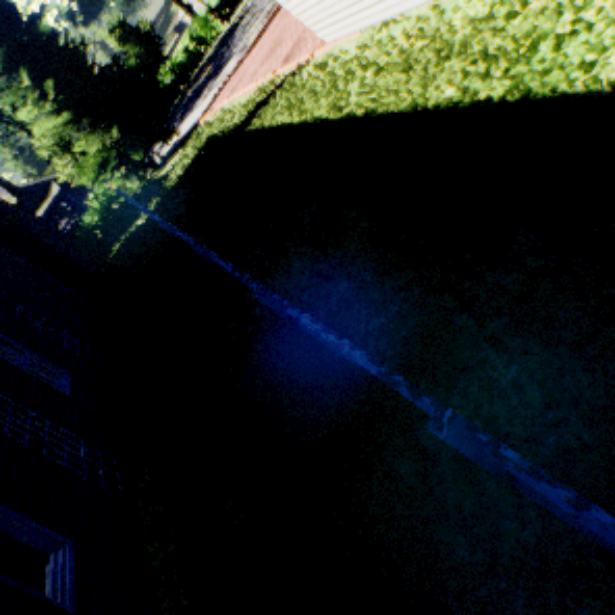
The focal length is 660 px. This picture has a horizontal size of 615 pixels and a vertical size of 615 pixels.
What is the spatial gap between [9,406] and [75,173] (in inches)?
1096

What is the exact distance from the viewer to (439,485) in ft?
15.0

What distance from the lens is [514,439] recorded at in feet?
14.0

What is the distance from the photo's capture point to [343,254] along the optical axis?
7387 mm

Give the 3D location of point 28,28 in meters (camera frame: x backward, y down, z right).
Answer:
(-27.38, -12.50, -12.49)

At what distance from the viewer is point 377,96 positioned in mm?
8632

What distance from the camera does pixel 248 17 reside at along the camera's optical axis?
39109 millimetres

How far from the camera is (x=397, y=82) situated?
329 inches

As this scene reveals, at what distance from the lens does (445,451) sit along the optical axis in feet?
15.4

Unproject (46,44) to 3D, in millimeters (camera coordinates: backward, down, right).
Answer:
(-28060, -11982, -11881)

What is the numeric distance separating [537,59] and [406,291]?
2496mm

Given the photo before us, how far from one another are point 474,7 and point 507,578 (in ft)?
22.5

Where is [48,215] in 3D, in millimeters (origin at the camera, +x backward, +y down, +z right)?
(-55111, -8180, -22787)

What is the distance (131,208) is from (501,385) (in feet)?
73.1

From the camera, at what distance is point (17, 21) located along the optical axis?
2656 cm

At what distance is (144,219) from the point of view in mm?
20123

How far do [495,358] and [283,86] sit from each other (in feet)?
35.7
